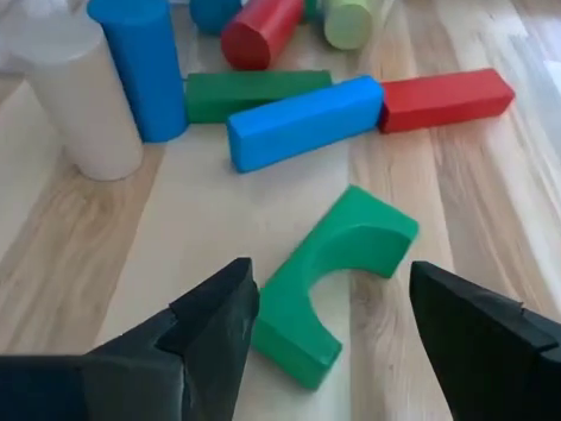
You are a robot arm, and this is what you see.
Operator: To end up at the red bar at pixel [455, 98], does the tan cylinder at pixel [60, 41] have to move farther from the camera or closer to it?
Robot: farther
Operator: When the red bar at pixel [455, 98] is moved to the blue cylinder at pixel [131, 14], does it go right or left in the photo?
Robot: left
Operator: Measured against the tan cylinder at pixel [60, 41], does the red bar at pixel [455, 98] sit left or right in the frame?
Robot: right
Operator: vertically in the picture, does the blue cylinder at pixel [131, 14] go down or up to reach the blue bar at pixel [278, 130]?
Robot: down
